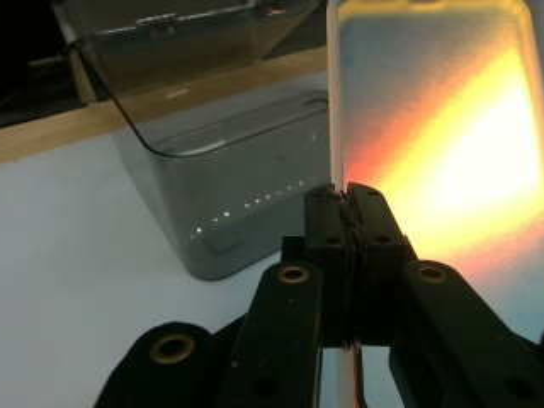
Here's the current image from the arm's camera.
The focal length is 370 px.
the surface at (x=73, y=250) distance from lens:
10.1 inches
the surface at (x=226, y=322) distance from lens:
8.5 inches
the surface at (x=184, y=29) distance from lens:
11.8 inches
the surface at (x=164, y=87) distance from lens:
13.3 inches
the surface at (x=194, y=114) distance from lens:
14.7 inches
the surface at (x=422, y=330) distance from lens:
2.3 inches
